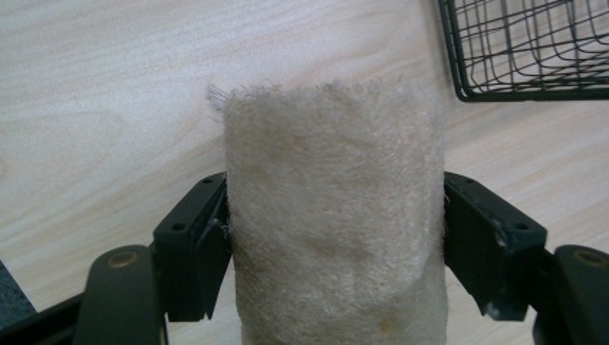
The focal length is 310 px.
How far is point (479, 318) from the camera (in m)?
0.195
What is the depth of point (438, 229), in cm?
8.4
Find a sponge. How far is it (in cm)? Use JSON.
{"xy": [335, 150], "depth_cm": 6.9}
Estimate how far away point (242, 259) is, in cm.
8.1
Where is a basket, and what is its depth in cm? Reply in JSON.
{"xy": [527, 46], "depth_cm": 16.2}
